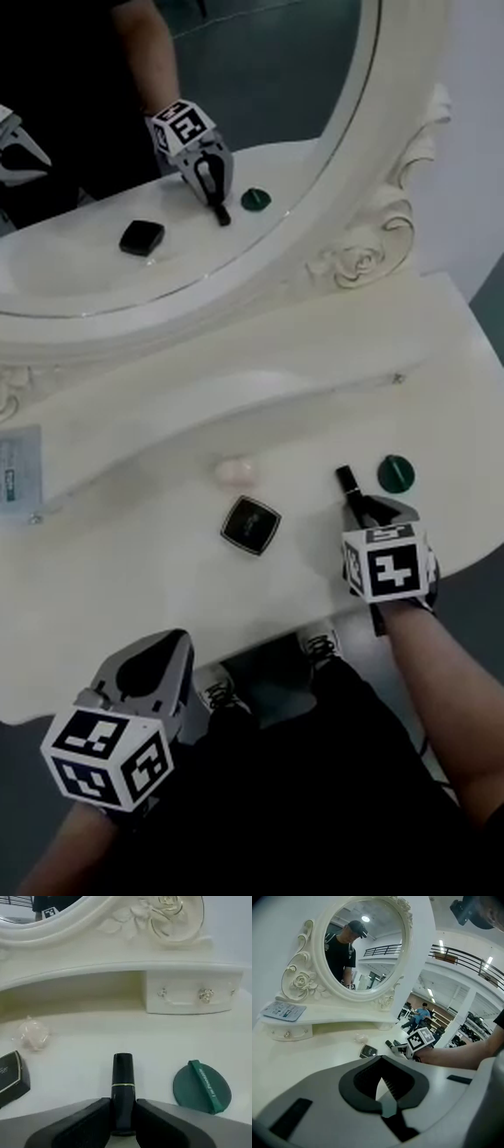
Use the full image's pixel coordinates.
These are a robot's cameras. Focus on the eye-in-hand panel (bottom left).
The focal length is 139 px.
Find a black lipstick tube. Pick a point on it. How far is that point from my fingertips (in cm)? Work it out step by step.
Where the fingertips would meet: pixel (119, 1096), depth ≈ 10.7 cm
Black lipstick tube: pixel (122, 1074), depth ≈ 12.5 cm
Forward = object depth − fingertip depth = 12.5 − 10.7 = 1.8 cm
Right of the fingertips ≈ 0.2 cm
Down from the fingertips ≈ -1.3 cm
Straight-line distance = √(forward² + right² + down²) = √(1.8² + 0.2² + (-1.3)²) = 2.2 cm
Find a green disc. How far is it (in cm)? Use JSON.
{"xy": [202, 1086], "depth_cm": 11.1}
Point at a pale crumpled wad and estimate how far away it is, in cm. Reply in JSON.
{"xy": [30, 1035], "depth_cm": 16.6}
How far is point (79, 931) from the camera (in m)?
0.238
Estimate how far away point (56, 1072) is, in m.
0.149
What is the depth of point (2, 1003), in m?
0.296
